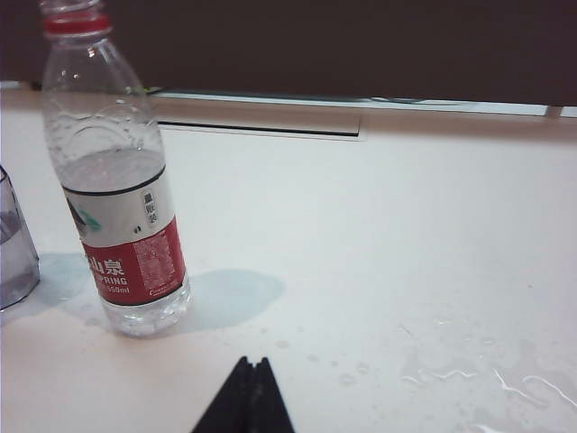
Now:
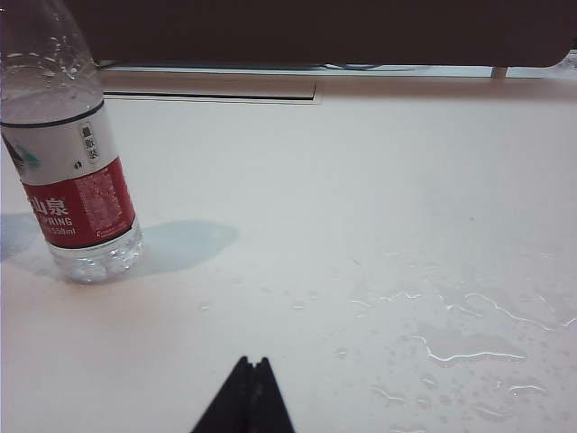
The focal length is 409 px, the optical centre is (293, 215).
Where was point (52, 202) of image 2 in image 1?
[110, 263]
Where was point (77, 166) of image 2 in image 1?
[137, 230]
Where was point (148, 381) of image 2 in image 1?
out of view
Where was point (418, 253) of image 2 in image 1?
[473, 324]
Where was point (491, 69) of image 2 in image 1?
[545, 107]
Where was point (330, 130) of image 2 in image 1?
[376, 171]
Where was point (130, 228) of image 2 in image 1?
[180, 285]
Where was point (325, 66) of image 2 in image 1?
[372, 98]
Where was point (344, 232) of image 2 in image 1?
[393, 293]
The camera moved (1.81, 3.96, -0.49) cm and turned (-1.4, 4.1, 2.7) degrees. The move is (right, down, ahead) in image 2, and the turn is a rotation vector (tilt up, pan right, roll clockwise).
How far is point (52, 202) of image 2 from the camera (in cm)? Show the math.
Match in image 1: (110, 263)
Lens distortion: small
Corrected for the turn = (110, 263) rotated by (1.4, -4.1, -2.7) degrees = (77, 264)
Disparity in y = 264 − 202 = 62 px
Pixels from centre = 264 − 215 = 49 px
Depth = (focal length × move down − pixels from centre × move ahead) / disparity = (409 × 3.96 − 49 × (-0.49)) / 62 = (1619.64 − (-24.01)) / 62 = 1643.65 / 62 = 26.5 cm
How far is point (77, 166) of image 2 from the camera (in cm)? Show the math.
Match in image 1: (137, 230)
Lens distortion: small
Corrected for the turn = (137, 230) rotated by (1.4, -4.1, -2.7) degrees = (103, 229)
Disparity in y = 229 − 166 = 63 px
Pixels from centre = 229 − 215 = 14 px
Depth = (focal length × move down − pixels from centre × move ahead) / disparity = (409 × 3.96 − 14 × (-0.49)) / 63 = (1619.64 − (-6.86)) / 63 = 1626.5 / 63 = 25.8 cm
